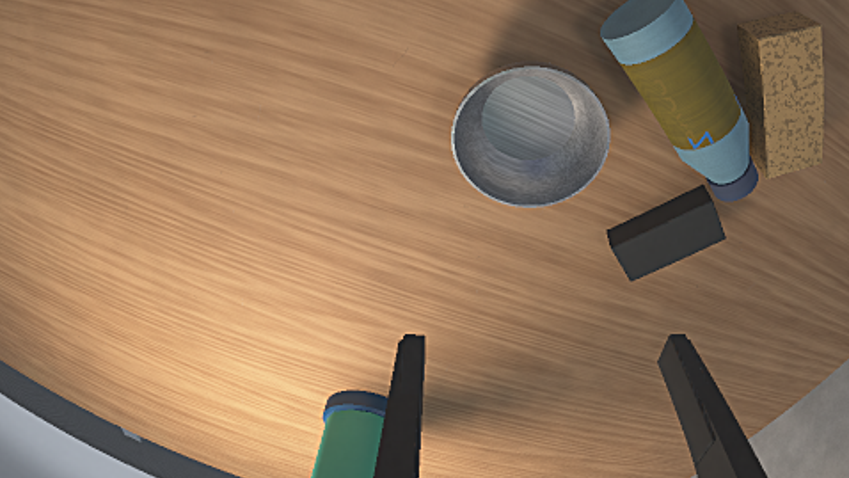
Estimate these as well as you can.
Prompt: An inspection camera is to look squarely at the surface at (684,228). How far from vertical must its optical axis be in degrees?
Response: 0°

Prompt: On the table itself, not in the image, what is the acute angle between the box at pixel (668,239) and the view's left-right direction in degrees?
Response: 37°

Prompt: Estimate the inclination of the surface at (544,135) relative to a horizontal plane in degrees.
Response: 0°

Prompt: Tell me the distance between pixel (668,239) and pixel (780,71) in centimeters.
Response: 12.4 centimetres

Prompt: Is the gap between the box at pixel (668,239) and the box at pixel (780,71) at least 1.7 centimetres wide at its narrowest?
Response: yes

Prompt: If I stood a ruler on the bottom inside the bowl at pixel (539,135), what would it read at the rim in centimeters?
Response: 2.6 centimetres

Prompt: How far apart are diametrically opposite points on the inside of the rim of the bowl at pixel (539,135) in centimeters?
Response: 7.8 centimetres

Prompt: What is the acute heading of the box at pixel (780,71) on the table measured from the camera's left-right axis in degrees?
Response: 66°

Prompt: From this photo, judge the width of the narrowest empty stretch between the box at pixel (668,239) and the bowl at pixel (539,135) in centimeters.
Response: 5.8 centimetres

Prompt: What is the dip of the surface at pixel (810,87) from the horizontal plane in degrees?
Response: 0°

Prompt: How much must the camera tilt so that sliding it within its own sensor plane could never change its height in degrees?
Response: 40°

